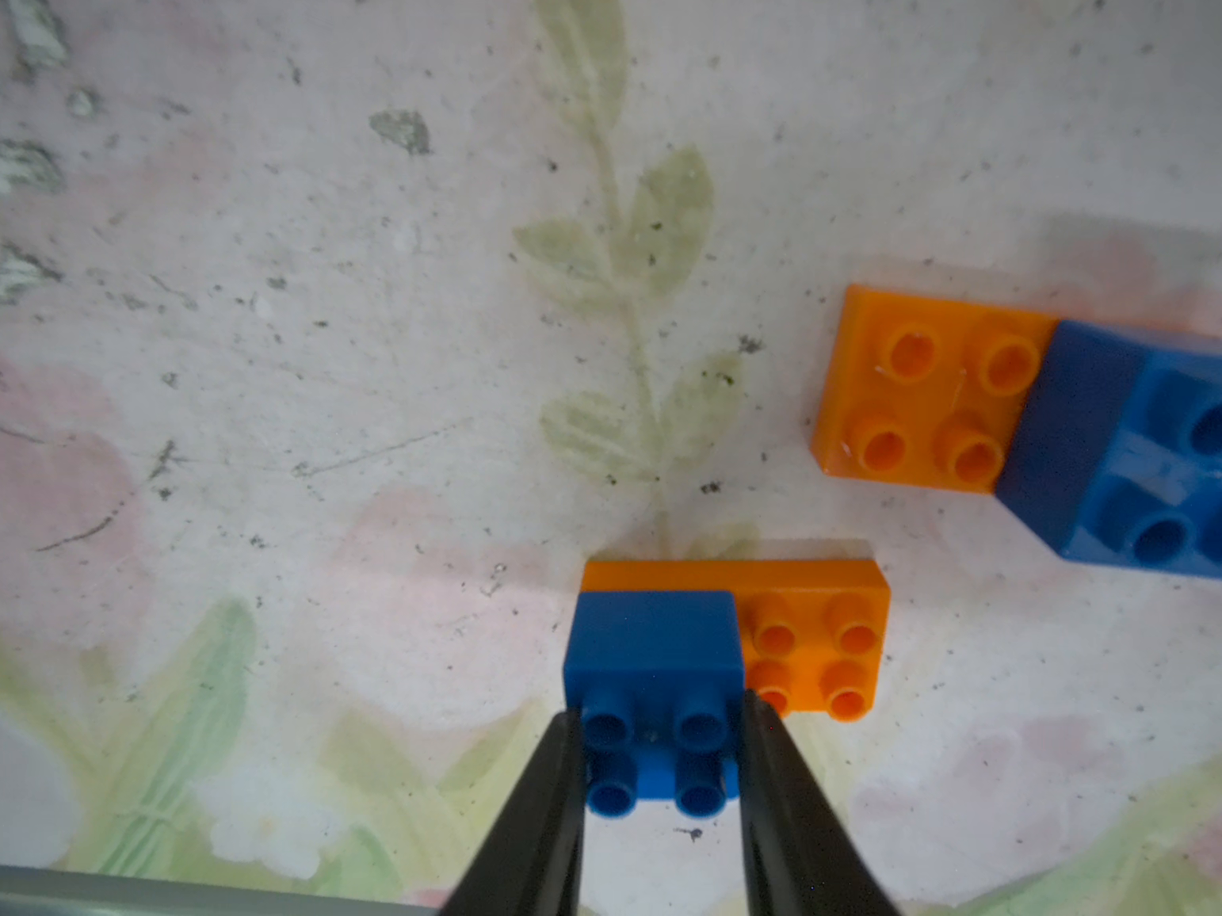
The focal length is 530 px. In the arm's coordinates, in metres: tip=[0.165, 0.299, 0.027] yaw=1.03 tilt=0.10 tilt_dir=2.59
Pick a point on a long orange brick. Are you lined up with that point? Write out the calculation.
Long orange brick: at (808, 640)
Where the gripper would land: (658, 734)
Gap right in the picture ≈ 0.031 m
Gap up in the picture ≈ 0.005 m
Picture right, in the arm's axes = (cos(yaw), sin(yaw)) = (cos(1.03), sin(1.03)) = (0.515, 0.857)
Picture up, in the arm's axes = (-sin(yaw), cos(yaw)) = (-0.857, 0.515)
Move = gap right × picture right + gap up × picture up = 0.031 × (0.515, 0.857) + 0.005 × (-0.857, 0.515) = (0.012, 0.029) m
New position = tip + move = (0.165, 0.299) + (0.012, 0.029) = (0.177, 0.328) m
Distance to move = √(0.012² + 0.029²) = 0.031 m
Lined up (within 0.02 m)? 0.031 ≥ 0.02, so no
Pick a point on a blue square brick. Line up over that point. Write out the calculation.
Blue square brick: at (655, 649)
Where the gripper would land: (658, 734)
Gap right in the picture ≈ -0.001 m
Gap up in the picture ≈ 0.015 m
Picture right, in the arm's axes = (cos(yaw), sin(yaw)) = (cos(1.03), sin(1.03)) = (0.515, 0.857)
Picture up, in the arm's axes = (-sin(yaw), cos(yaw)) = (-0.857, 0.515)
Move = gap right × picture right + gap up × picture up = -0.001 × (0.515, 0.857) + 0.015 × (-0.857, 0.515) = (-0.013, 0.007) m
New position = tip + move = (0.165, 0.299) + (-0.013, 0.007) = (0.152, 0.306) m
Distance to move = √((-0.013)² + 0.007²) = 0.015 m
Lined up before the move (within 0.02 m)? 0.015 < 0.02, so yes
